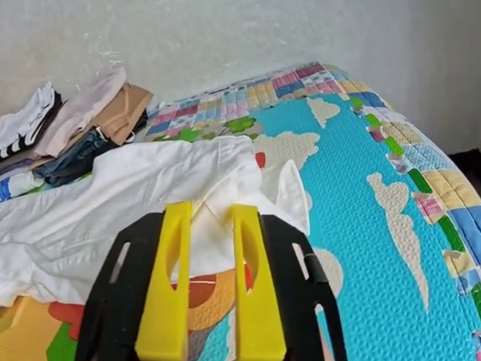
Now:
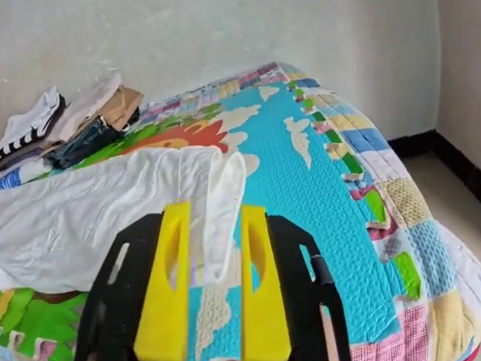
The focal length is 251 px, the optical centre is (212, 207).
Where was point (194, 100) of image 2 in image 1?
[215, 104]
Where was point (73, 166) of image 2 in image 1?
[66, 183]
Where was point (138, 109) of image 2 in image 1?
[145, 112]
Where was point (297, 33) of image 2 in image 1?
[344, 27]
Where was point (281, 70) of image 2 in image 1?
[329, 75]
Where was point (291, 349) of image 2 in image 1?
on the gripper
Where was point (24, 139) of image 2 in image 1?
[11, 147]
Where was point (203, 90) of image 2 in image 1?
[226, 92]
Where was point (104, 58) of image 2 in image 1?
[106, 48]
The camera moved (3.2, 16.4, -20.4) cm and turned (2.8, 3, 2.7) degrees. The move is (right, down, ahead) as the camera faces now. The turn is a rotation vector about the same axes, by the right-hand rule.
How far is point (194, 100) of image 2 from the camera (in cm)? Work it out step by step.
In image 1: (215, 104)
Lens distortion: too large to triangulate
Depth by eye ≈ 107.0 cm
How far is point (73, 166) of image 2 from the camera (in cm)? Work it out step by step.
In image 1: (66, 183)
Lens distortion: too large to triangulate
Depth by eye ≈ 96.9 cm
